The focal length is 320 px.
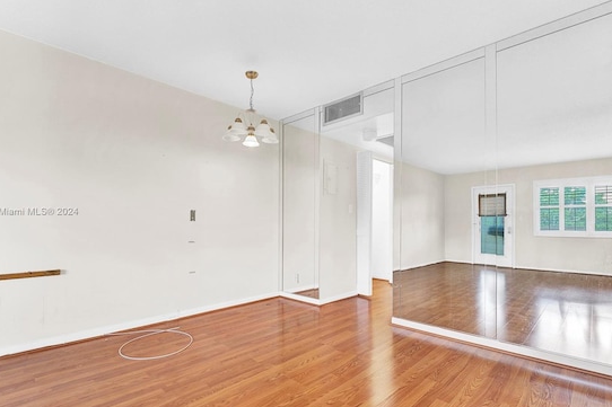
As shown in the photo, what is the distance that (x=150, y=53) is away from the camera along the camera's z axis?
3117 millimetres

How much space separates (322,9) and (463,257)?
2663 millimetres

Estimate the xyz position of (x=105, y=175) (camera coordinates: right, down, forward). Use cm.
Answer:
(-209, -29, 325)

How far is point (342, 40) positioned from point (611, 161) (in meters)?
2.34

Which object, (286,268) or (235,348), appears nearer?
(235,348)

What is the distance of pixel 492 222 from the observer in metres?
3.11

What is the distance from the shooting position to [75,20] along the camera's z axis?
2625mm

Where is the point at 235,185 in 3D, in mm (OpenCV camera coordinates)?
(-998, -252, 4463)

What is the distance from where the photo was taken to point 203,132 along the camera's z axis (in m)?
4.12

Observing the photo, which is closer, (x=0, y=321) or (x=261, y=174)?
(x=0, y=321)

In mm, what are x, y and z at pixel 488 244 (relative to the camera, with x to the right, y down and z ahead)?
(1749, 394, 3134)

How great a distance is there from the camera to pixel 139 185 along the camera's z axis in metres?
3.49

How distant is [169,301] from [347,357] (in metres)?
2.17

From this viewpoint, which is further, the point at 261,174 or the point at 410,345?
the point at 261,174

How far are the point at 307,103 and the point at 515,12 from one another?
2.47m

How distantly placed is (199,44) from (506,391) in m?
3.75

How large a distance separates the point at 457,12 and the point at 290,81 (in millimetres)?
1818

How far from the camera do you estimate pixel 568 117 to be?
2.69 meters

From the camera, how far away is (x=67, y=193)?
2995 millimetres

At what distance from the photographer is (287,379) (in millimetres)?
2371

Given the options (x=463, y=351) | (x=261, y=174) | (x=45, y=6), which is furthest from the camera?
(x=261, y=174)

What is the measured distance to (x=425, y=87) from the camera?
3544 millimetres

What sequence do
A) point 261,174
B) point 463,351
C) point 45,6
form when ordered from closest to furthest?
point 45,6 < point 463,351 < point 261,174
